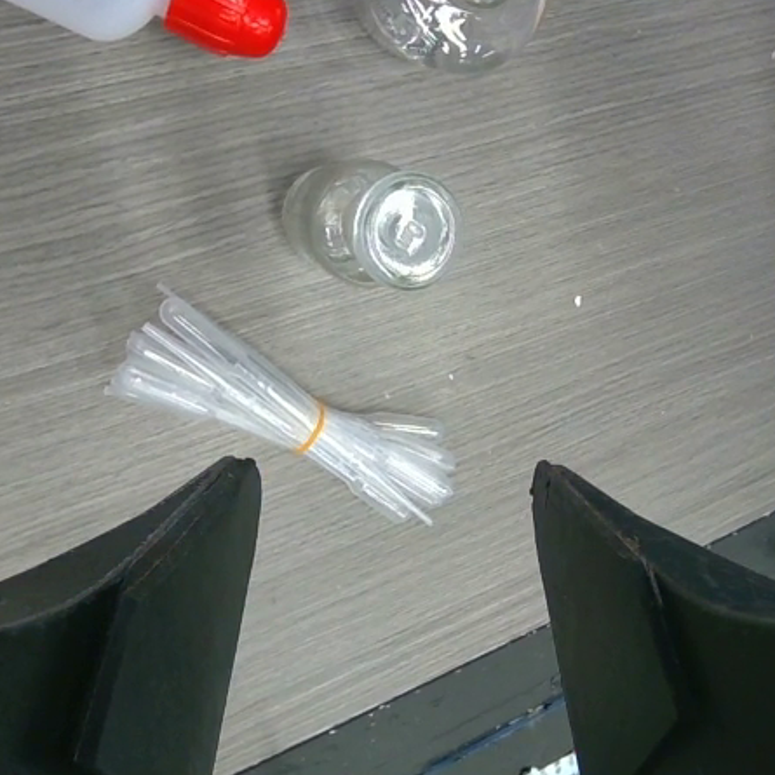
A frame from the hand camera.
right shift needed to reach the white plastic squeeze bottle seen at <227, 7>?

no

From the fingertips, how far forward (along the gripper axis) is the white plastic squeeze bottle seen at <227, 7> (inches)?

Something like 6.2 inches.

